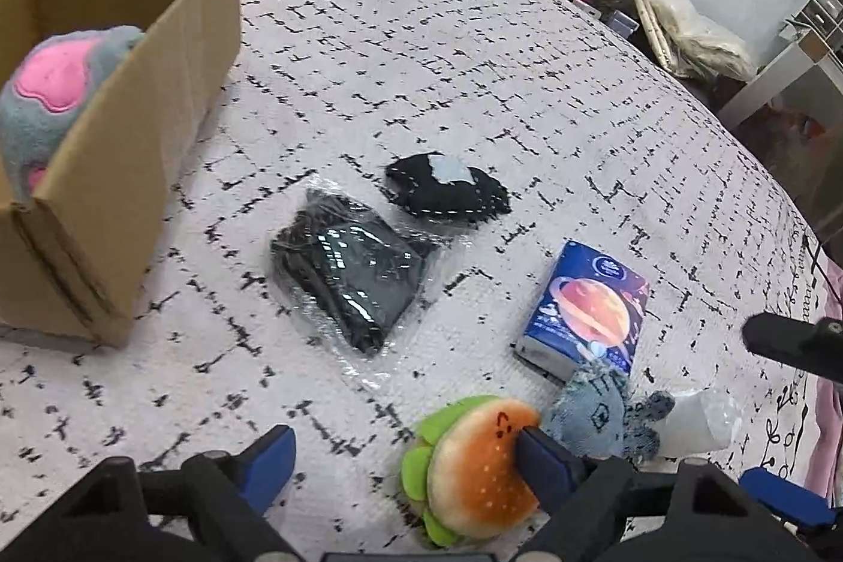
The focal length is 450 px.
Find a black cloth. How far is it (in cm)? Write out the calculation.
Location: (364, 275)
Endpoints: (289, 226), (407, 305)
Span in the image = sqrt((407 - 289)^2 + (305 - 226)^2) = 142 px
Physical span ≈ 6.0 cm
Depth = focal length * physical span / span in the image = 450 * 6.0 / 142 = 19.0 cm
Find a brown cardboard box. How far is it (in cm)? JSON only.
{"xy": [60, 263], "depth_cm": 9.7}
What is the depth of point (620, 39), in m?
0.465
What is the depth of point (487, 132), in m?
0.265
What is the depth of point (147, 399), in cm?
14.8
